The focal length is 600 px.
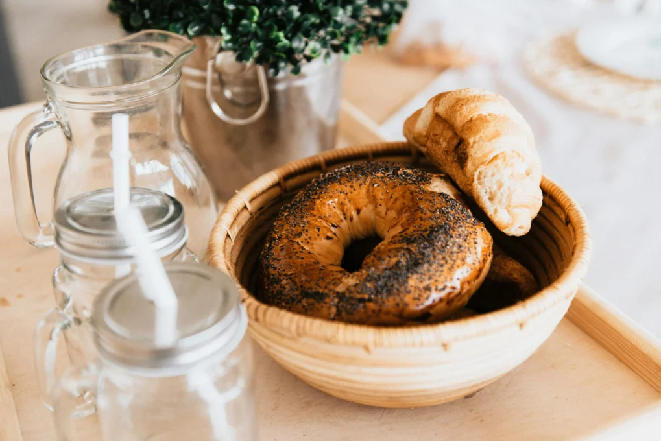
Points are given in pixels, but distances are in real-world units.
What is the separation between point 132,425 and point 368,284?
208 millimetres

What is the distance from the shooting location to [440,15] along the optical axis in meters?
1.48

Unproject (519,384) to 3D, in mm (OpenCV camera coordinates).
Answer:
(182, 158, 577)

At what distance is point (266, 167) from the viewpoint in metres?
0.85

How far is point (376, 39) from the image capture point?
36.6 inches

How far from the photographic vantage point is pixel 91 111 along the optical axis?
0.57 metres

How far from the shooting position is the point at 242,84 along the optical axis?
2.52 ft

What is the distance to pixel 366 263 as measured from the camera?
1.70 ft

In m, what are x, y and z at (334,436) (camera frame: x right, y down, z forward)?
(0.00, 0.19, 0.53)

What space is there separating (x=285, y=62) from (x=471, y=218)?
13.0 inches

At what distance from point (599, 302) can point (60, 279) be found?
54 centimetres

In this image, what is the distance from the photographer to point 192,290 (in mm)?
388

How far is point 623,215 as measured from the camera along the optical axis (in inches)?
41.7

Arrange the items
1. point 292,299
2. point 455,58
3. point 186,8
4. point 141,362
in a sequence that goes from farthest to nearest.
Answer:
point 455,58, point 186,8, point 292,299, point 141,362

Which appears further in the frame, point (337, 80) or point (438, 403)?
point (337, 80)

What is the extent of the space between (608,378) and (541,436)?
113mm

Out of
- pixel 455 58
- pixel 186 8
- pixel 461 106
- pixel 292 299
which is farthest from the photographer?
pixel 455 58

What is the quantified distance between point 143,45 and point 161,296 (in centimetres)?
39

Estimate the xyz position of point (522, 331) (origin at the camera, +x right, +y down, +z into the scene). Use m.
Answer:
(0.14, 0.08, 0.45)

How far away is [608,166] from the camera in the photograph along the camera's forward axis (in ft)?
3.82

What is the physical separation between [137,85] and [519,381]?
18.1 inches

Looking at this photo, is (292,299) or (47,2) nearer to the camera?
(292,299)
